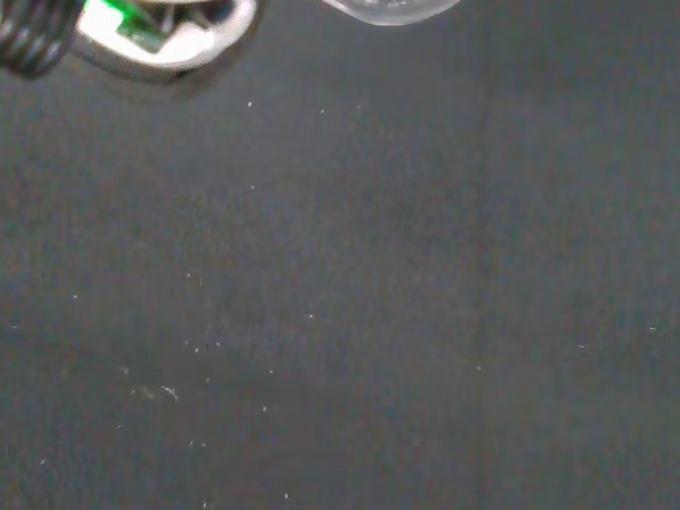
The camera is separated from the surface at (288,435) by 23.8 cm.
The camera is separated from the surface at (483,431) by 25.7 cm.
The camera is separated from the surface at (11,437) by 21.7 cm.
